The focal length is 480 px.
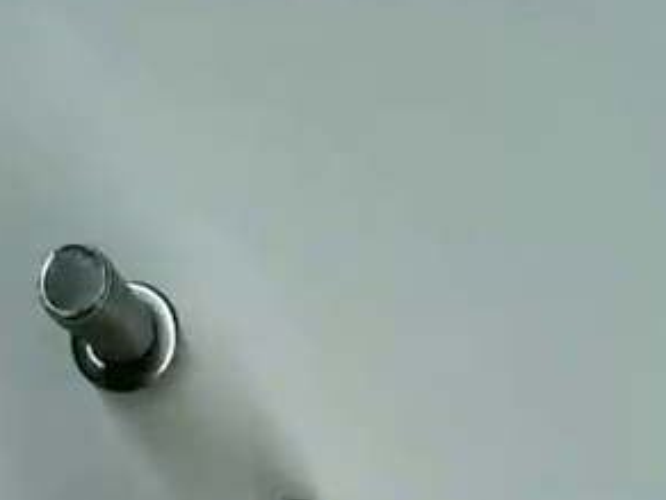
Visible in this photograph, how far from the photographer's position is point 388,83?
226mm

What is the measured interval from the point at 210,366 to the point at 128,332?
4.6cm

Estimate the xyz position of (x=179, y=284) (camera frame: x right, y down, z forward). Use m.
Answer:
(-0.055, 0.012, 0.168)

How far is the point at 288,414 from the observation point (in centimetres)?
15.6

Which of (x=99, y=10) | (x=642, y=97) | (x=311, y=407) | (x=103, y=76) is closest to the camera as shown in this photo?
(x=311, y=407)

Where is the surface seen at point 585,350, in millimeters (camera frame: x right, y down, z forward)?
(111, 40, 187)

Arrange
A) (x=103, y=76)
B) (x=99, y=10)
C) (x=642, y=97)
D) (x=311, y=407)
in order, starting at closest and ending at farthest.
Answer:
(x=311, y=407) → (x=103, y=76) → (x=99, y=10) → (x=642, y=97)

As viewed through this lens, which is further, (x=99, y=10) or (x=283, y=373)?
(x=99, y=10)

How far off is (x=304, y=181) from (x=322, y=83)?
5.7 cm

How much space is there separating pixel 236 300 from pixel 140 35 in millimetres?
154

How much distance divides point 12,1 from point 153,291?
9.30 inches

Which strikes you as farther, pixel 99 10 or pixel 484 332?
pixel 99 10

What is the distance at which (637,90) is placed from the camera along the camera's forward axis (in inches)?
10.94

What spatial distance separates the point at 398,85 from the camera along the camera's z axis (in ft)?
0.744

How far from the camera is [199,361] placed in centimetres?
15.8

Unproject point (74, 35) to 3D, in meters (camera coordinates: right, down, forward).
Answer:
(-0.133, -0.121, 0.214)

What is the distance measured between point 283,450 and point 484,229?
4.81 inches

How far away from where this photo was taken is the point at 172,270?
170 millimetres

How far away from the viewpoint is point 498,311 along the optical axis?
0.610ft

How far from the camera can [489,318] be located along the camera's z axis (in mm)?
184

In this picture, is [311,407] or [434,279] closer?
[311,407]

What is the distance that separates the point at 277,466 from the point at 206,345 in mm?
49

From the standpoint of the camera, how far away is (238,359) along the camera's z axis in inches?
6.33
